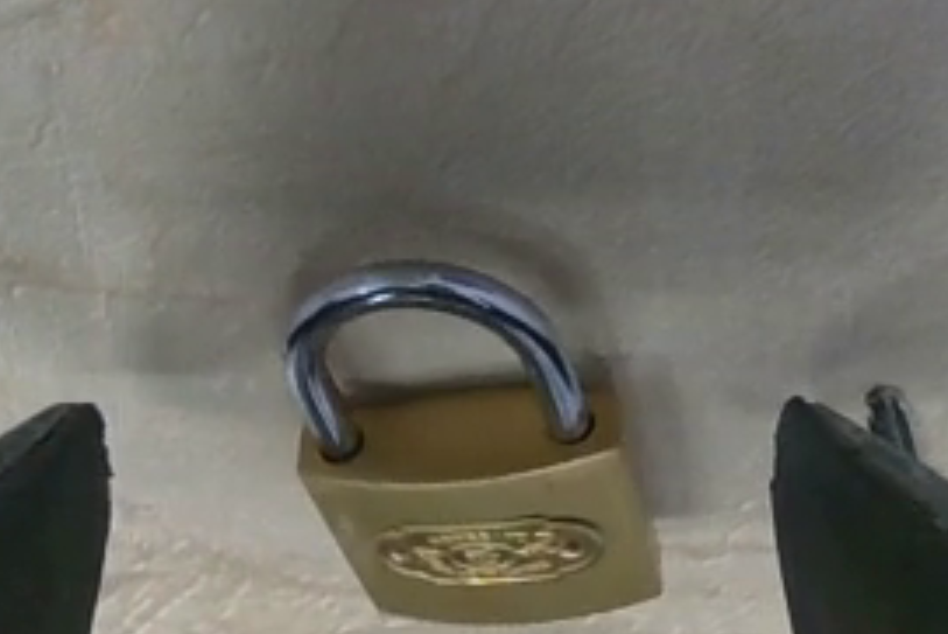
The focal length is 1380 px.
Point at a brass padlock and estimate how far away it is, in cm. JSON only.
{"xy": [474, 502], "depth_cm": 15.1}
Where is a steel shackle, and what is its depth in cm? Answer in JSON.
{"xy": [418, 285], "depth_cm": 13.9}
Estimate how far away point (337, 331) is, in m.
0.15
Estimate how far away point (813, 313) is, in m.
0.14
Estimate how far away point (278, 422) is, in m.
0.16
